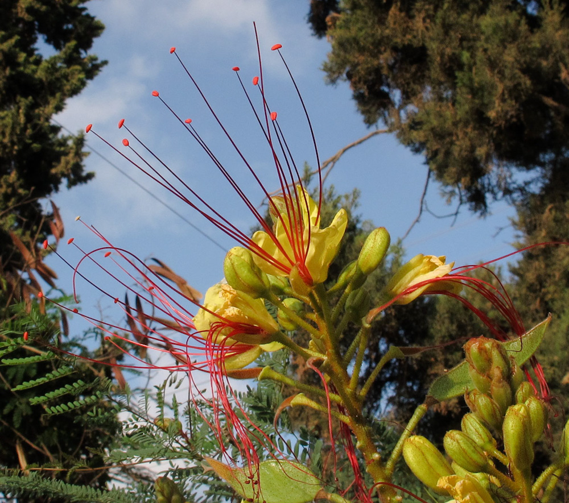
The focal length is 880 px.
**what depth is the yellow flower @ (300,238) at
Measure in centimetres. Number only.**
27.3

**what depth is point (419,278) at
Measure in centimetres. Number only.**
26.8

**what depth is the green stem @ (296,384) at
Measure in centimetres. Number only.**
25.9

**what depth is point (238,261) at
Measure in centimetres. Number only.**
25.7

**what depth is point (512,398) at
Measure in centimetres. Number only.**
24.2

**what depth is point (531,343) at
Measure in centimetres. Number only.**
26.1

